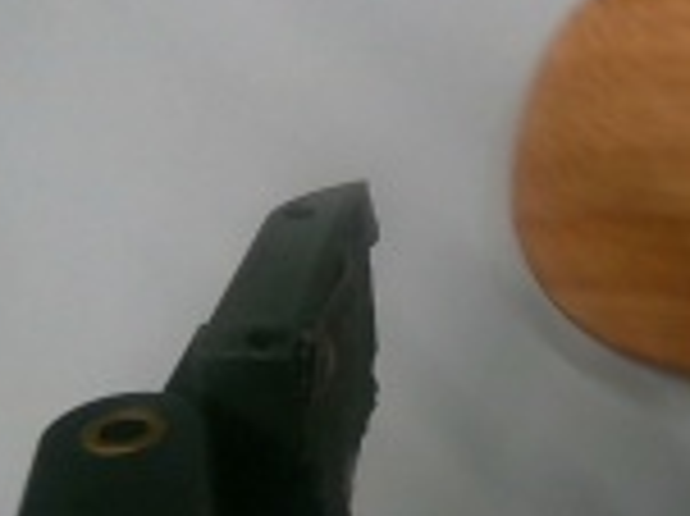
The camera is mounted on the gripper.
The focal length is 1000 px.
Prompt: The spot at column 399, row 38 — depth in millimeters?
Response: 185 millimetres.

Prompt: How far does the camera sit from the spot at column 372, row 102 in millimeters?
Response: 180 millimetres.

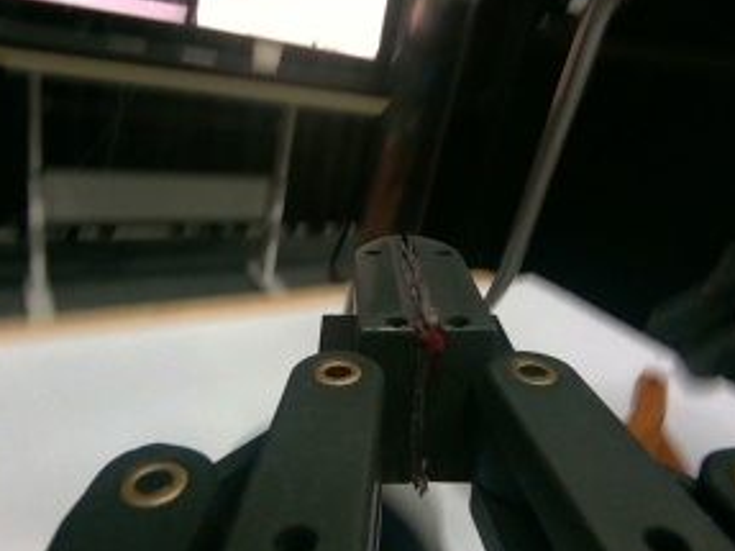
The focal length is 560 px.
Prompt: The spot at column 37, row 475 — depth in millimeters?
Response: 299 millimetres.

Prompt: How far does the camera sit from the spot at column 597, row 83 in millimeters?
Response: 1355 millimetres.

